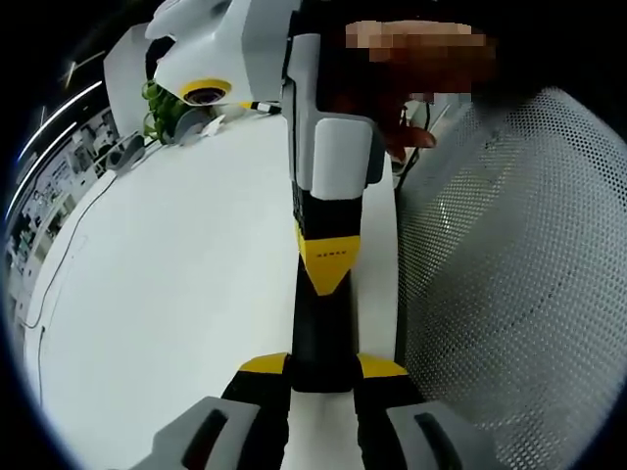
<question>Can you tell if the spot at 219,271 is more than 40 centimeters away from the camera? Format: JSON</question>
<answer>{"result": false}</answer>
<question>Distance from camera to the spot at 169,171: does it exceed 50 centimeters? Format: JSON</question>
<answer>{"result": false}</answer>
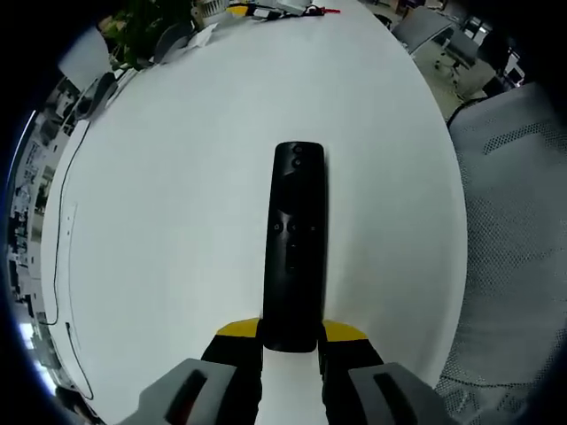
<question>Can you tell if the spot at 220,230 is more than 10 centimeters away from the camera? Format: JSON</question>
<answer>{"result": true}</answer>
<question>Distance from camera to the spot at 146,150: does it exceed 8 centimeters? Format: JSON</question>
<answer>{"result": true}</answer>
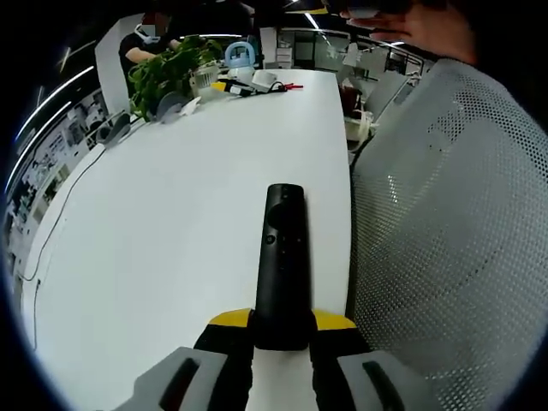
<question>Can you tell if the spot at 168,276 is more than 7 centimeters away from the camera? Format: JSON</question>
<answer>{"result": true}</answer>
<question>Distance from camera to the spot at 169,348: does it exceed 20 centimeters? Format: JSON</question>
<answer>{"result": false}</answer>
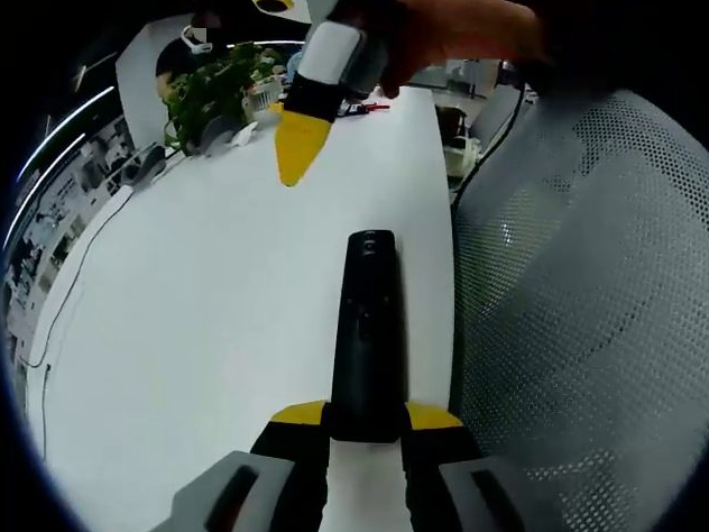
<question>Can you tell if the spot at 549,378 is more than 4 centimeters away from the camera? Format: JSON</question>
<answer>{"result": true}</answer>
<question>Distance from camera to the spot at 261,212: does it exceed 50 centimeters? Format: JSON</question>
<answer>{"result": false}</answer>
